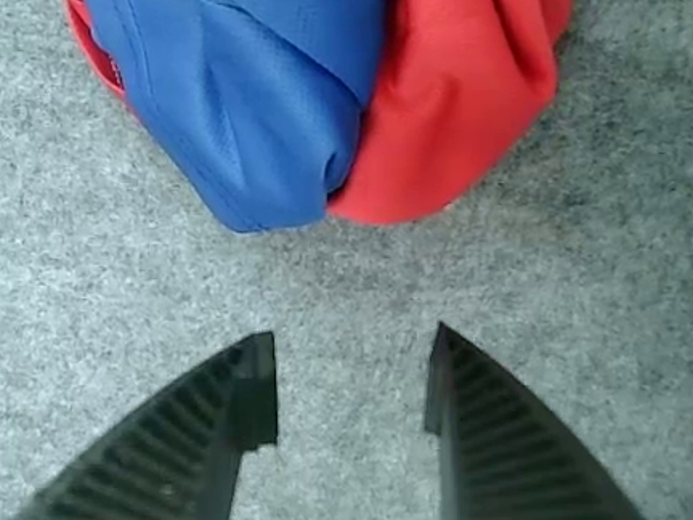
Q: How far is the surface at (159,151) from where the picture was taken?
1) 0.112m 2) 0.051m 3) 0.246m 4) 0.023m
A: 3
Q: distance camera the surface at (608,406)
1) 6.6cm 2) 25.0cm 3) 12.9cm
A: 2
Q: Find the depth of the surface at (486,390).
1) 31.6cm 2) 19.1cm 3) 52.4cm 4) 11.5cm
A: 4
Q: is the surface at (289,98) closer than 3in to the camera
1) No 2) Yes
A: 1
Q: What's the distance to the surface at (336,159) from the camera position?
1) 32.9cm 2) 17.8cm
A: 2
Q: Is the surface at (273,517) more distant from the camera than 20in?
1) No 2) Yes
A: 1
